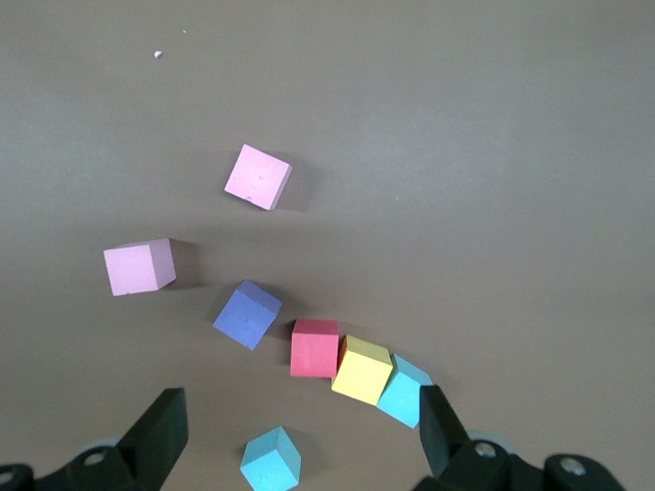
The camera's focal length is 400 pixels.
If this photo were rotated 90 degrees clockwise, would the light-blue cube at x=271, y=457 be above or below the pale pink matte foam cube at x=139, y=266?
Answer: Below.
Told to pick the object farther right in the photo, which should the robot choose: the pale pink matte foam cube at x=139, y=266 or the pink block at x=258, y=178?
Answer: The pink block.
